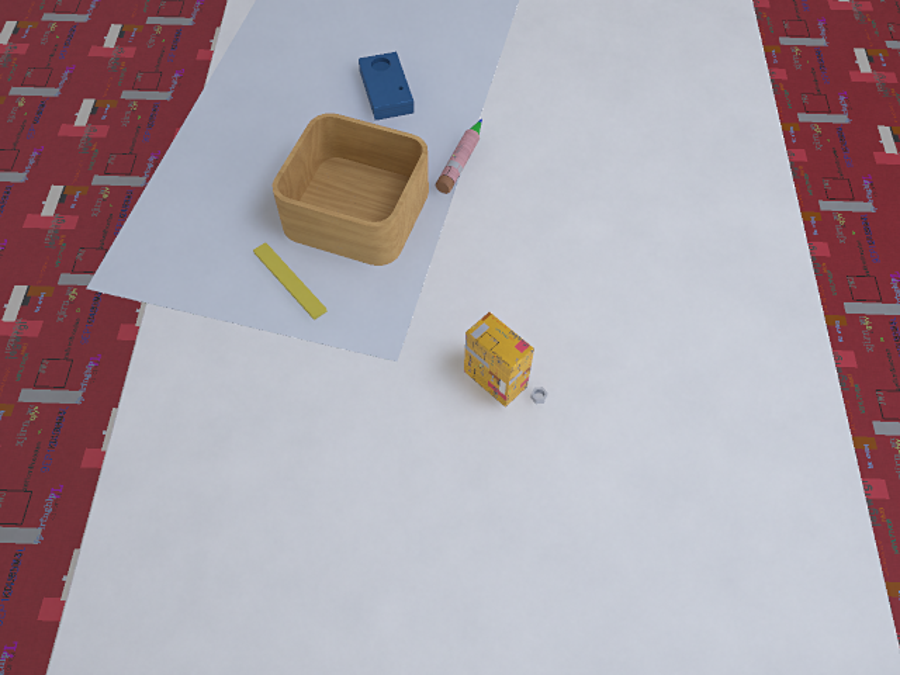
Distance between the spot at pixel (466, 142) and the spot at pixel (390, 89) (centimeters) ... 11.0
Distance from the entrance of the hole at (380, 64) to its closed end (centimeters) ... 0.6
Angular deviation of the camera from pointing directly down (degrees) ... 31
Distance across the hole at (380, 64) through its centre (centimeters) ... 2.2
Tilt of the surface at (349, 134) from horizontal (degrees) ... 90
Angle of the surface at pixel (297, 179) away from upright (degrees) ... 0
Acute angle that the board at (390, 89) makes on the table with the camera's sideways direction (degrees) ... 75
